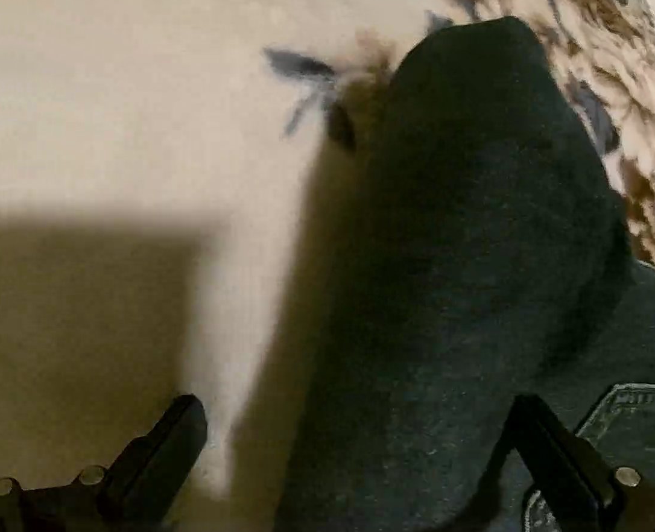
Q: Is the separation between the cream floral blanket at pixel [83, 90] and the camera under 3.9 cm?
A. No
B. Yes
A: A
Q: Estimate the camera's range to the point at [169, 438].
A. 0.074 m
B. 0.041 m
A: A
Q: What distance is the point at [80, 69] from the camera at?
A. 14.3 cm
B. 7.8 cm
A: B
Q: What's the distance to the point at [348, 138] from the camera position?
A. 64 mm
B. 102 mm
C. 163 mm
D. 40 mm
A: B
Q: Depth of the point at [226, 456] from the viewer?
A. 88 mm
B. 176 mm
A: A
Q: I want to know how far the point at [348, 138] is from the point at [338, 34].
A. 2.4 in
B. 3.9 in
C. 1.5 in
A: C
